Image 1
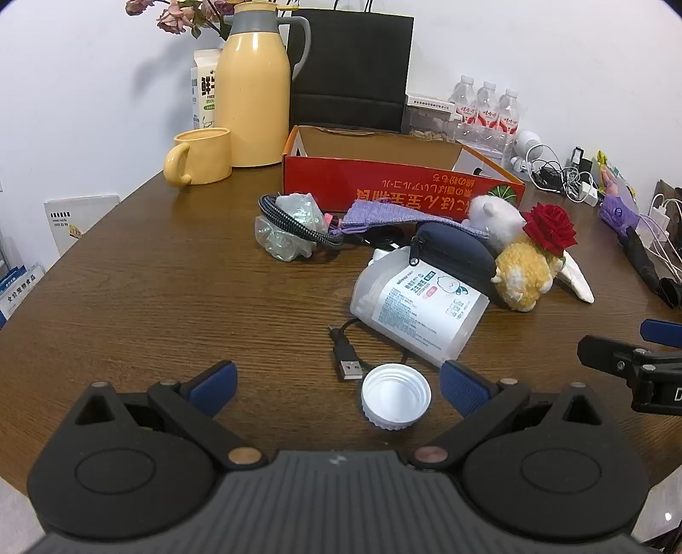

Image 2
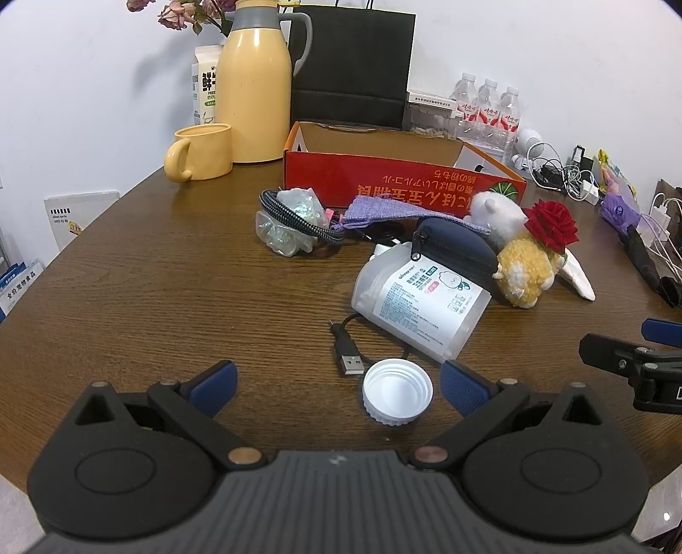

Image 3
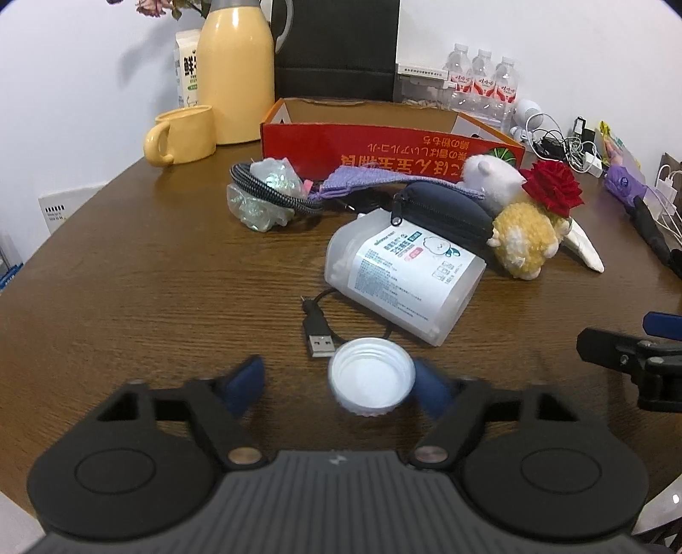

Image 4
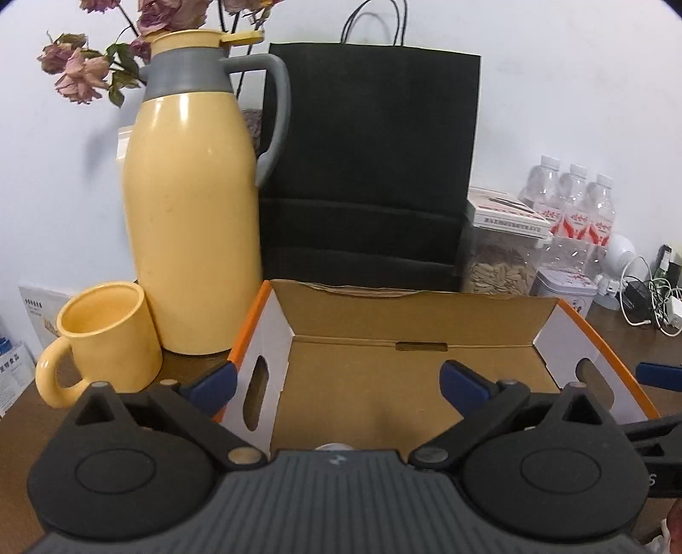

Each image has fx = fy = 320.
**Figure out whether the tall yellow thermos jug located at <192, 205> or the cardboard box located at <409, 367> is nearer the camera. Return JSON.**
{"value": "tall yellow thermos jug"}

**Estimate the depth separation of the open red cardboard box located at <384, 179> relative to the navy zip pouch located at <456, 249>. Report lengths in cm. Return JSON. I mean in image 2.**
{"value_cm": 13.9}

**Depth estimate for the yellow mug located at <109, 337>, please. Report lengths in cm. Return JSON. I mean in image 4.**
{"value_cm": 20.6}

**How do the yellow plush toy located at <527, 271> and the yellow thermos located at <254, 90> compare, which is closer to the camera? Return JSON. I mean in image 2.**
{"value": "yellow plush toy"}

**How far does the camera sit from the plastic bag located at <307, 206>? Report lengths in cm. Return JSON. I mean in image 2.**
{"value_cm": 26.7}

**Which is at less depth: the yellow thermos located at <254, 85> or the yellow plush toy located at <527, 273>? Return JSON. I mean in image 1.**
{"value": "yellow plush toy"}

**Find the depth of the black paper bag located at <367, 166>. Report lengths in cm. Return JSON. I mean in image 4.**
{"value_cm": 34.8}

